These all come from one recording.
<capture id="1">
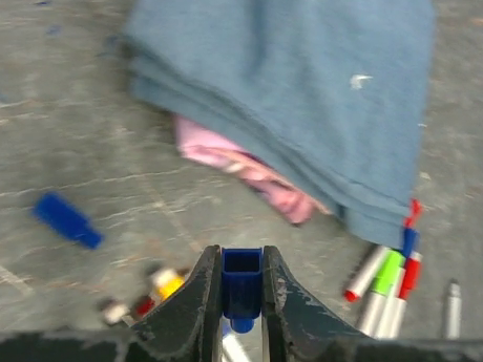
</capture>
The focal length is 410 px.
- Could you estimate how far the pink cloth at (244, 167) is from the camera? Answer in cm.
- 24.4 cm
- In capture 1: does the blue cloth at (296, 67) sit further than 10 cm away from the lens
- yes
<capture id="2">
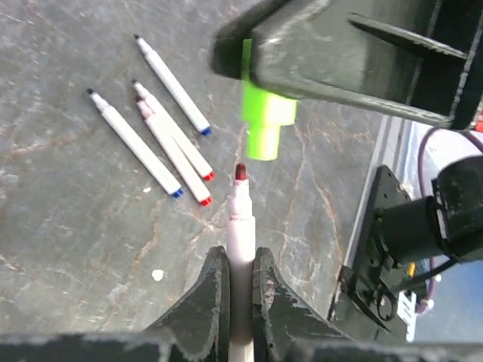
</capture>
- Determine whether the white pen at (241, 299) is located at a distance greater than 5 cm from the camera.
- yes
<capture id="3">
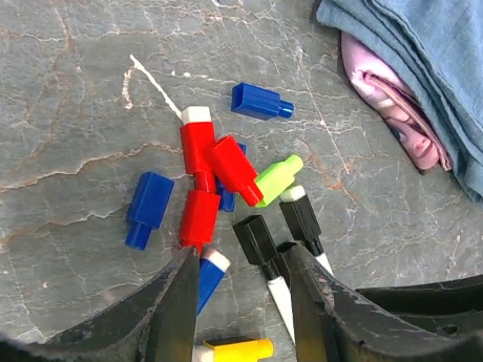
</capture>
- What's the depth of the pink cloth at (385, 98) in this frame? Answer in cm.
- 26.1 cm
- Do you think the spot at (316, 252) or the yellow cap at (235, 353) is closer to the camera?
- the yellow cap at (235, 353)
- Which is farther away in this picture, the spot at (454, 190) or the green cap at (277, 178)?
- the spot at (454, 190)
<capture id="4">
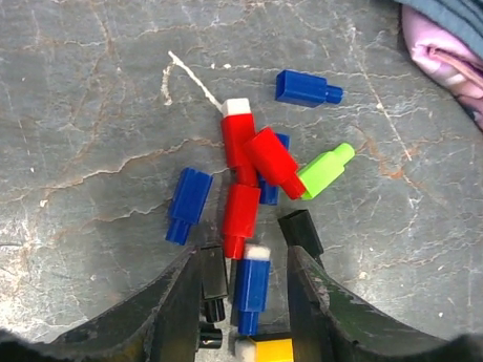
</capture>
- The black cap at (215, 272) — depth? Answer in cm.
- 17.7 cm
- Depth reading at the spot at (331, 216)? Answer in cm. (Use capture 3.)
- 24.4 cm
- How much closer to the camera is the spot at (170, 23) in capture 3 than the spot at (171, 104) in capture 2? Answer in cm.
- 10.4 cm
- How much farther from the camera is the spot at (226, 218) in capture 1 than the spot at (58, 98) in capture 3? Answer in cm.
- 7.5 cm
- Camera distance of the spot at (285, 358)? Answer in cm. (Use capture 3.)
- 21.6 cm
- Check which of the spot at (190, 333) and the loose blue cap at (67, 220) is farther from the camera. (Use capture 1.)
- the loose blue cap at (67, 220)
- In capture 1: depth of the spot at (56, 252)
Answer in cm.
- 19.6 cm
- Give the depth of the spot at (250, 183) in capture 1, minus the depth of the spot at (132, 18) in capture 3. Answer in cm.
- 6.0 cm
